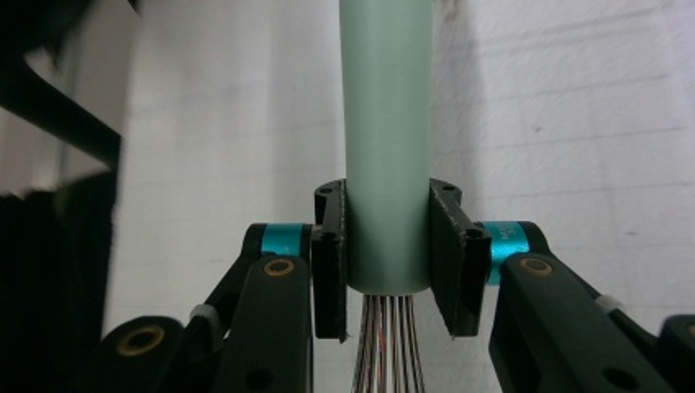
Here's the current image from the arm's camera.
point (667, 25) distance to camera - 5.1 inches
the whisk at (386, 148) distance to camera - 3.2 inches
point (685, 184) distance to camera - 4.6 inches
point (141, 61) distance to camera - 7.7 inches
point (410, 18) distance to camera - 3.2 inches
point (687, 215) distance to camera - 4.6 inches
